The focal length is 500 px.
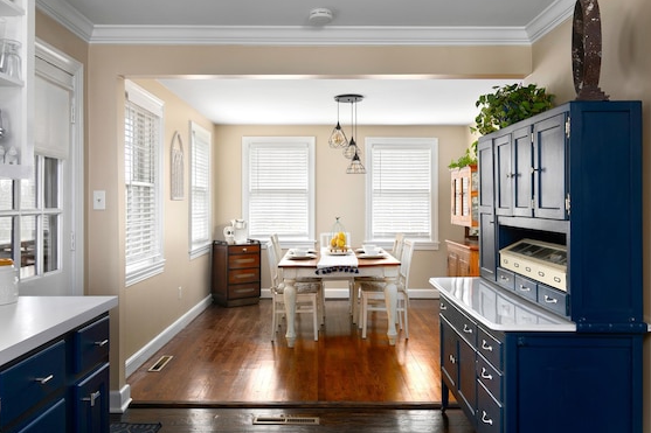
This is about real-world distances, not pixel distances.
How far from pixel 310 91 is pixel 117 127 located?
7.29 feet

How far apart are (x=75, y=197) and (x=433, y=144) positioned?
522 centimetres

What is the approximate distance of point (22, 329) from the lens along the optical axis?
1.77 m

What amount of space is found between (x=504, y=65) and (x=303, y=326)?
143 inches

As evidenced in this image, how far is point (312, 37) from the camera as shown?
3.35 m

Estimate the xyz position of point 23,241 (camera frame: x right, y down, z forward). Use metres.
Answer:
(-1.66, 0.13, 2.78)

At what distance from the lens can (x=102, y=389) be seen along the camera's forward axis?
2288mm

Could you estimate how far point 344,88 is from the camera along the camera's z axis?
4.97 meters

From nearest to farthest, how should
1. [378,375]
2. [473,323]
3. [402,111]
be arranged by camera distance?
[473,323] < [378,375] < [402,111]

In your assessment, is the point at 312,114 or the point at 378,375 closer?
the point at 378,375

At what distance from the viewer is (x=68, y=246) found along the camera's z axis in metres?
3.24

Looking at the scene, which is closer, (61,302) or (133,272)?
(61,302)

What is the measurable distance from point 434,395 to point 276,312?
2110 mm

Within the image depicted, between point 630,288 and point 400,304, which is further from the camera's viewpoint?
point 400,304

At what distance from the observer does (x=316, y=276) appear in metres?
4.80

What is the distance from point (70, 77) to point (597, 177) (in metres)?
3.12

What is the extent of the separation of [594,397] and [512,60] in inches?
88.0

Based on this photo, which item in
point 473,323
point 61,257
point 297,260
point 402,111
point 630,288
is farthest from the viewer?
point 402,111

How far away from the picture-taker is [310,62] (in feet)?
11.1

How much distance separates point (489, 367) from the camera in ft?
7.71

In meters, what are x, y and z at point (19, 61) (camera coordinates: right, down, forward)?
(-1.27, -0.64, 2.08)

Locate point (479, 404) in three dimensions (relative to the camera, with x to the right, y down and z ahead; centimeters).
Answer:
(77, 94, 250)

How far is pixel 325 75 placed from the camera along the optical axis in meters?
3.40
